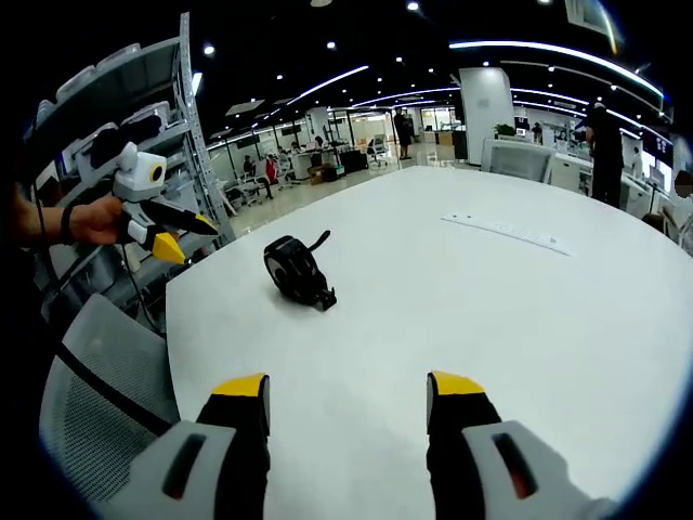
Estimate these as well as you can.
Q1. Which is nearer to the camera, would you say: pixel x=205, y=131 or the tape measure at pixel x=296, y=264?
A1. the tape measure at pixel x=296, y=264

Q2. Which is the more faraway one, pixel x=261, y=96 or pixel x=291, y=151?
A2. pixel x=291, y=151

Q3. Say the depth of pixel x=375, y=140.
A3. ~5.13 m

